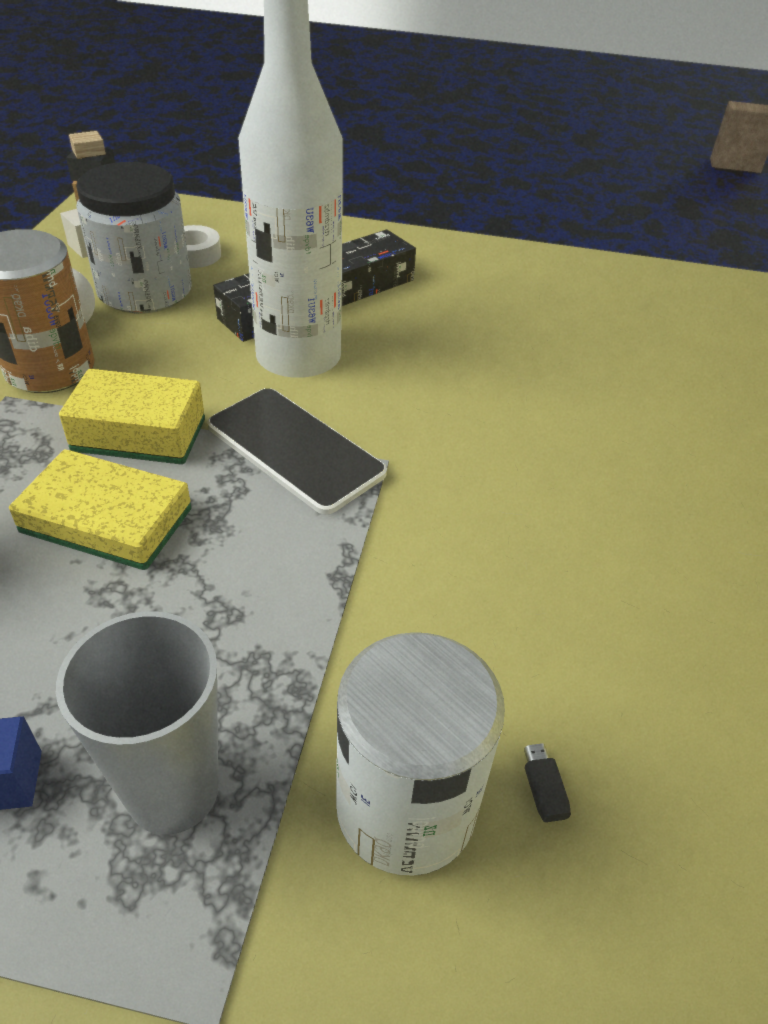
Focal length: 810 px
Tell me the distance from the viewpoint to the phone at (297, 450). Answer in inches. Reply in plain English.
=> The camera sees the phone at (297, 450) at a depth of 24.3 inches.
What's the depth of the sponge at (133, 416) in this frame? Answer in inches. Reply in plain English.
=> From where the picture was taken, the sponge at (133, 416) is about 23.3 inches away.
Depth to the point at (139, 145), please. Answer in inches. Reply in plain English.
=> The z-distance from the camera to the point at (139, 145) is 123.9 inches.
Of the block at (87, 144) and the point at (323, 212), which is a longer way from the camera? Reply in plain English.
=> Comparing the block at (87, 144) with the point at (323, 212), the object at greater depth is the block at (87, 144).
Which of the two, the point at (641, 757) or the point at (68, 369), is further from the camera? Reply in plain English.
=> Of the point at (641, 757) and the point at (68, 369), the camera is farther from the point at (68, 369).
Is distance camera to the point at (210, 109) smaller than 200 inches? (Y/N)
=> Y
